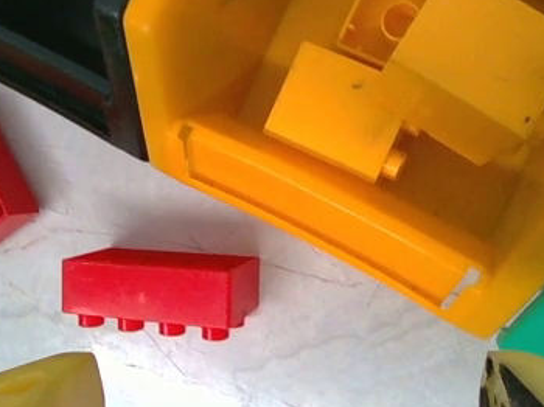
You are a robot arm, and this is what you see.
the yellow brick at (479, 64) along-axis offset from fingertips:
0.078 m
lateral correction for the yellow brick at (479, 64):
right
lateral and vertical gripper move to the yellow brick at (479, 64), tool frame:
right 0.047 m; up 0.026 m
